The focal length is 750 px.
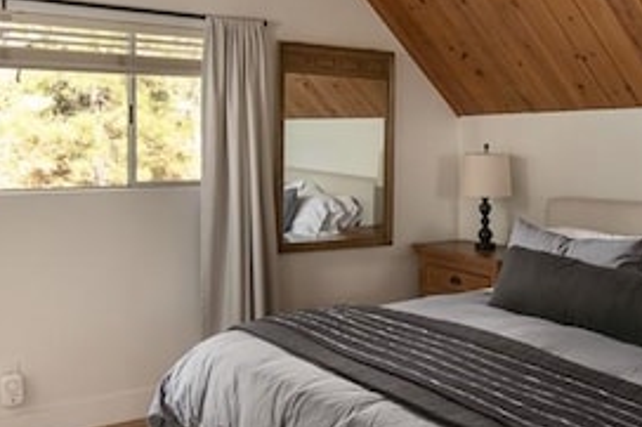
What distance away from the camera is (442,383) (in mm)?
2121

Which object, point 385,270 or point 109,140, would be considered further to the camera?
point 385,270

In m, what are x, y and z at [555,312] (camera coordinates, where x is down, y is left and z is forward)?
(0.37, -0.89, 2.77)

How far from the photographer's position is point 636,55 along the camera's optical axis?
3291 mm

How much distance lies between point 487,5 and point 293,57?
113 cm

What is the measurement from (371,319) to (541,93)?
74.0 inches

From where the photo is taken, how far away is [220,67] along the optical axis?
392 cm

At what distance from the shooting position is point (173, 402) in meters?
2.81

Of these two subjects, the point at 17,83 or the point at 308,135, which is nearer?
the point at 17,83

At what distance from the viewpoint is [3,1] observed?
11.4ft

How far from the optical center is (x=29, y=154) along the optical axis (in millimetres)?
3678

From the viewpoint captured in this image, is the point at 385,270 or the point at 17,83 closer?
the point at 17,83

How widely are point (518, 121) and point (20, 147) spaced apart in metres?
2.67

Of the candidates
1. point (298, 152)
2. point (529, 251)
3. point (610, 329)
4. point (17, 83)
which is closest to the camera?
point (610, 329)

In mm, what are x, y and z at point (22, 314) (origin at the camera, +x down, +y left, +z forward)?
(450, 1348, 3677)

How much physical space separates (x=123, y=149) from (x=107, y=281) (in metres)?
0.65

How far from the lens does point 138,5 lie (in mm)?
3759

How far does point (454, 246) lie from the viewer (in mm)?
4514

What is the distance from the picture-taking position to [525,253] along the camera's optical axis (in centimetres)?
304

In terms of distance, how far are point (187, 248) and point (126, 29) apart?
45.5 inches

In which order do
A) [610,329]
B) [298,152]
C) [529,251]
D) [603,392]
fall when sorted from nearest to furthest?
[603,392] < [610,329] < [529,251] < [298,152]

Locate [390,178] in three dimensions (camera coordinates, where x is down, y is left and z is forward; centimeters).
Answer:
(-22, -44, 458)

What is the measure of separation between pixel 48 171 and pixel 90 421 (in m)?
1.22
